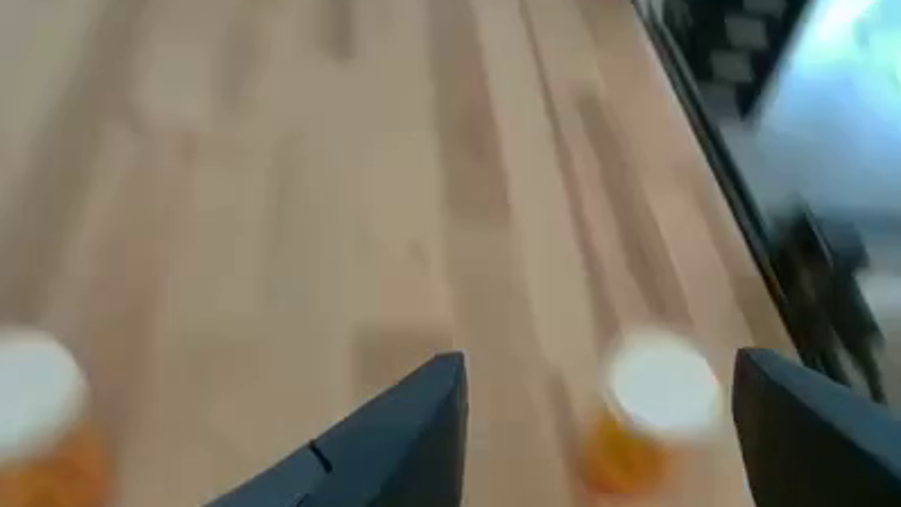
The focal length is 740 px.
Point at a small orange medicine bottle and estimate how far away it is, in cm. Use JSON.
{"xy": [657, 419], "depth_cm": 26.8}
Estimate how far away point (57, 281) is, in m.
0.33
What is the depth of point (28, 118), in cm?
40.0
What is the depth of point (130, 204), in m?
0.37
